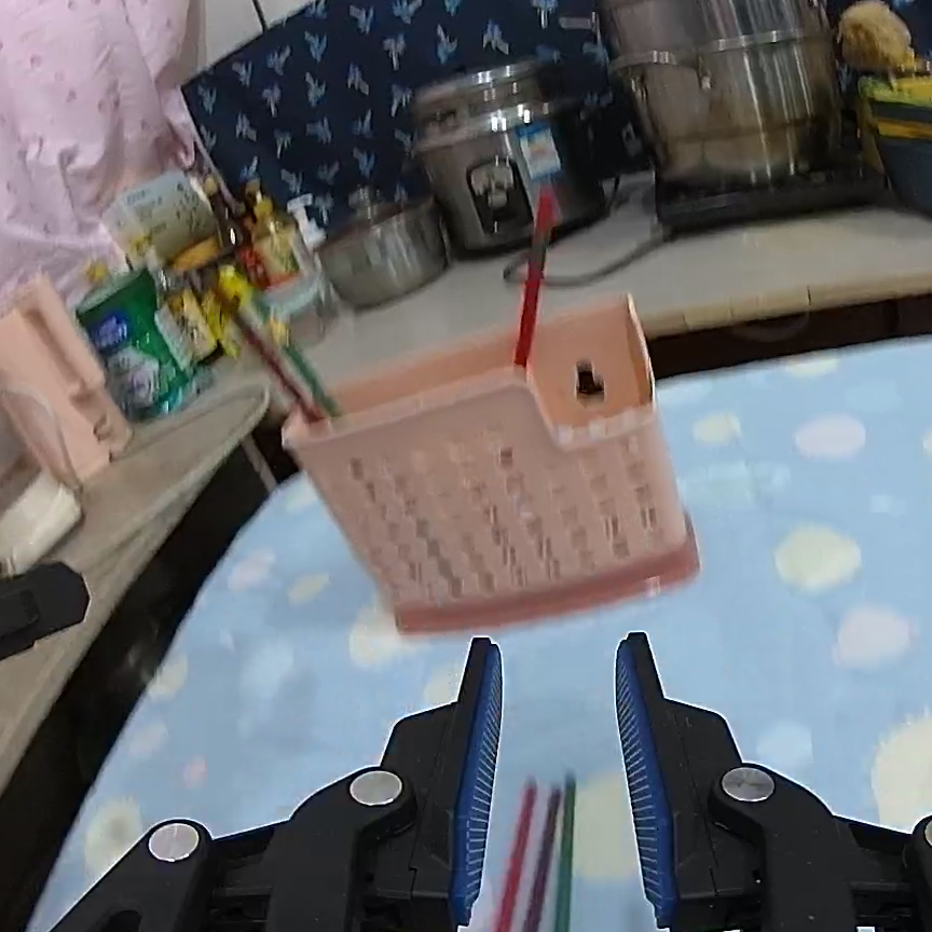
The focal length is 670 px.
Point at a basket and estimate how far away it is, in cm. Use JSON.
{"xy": [489, 493], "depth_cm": 32.6}
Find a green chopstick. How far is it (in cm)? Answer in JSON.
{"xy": [566, 838], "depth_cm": 25.9}
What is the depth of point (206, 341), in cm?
94.8
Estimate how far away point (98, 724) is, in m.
0.568
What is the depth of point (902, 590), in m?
0.303
